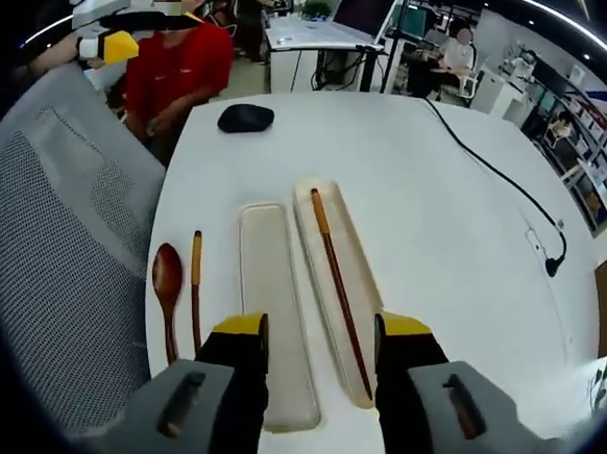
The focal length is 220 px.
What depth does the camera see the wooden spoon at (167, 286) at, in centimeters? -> From the lens, the wooden spoon at (167, 286) is about 18.9 cm away.
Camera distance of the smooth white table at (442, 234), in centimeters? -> The smooth white table at (442, 234) has a depth from the camera of 24.4 cm.
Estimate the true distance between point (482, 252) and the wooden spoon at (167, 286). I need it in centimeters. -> The vector from point (482, 252) to the wooden spoon at (167, 286) has a length of 38.8 cm.
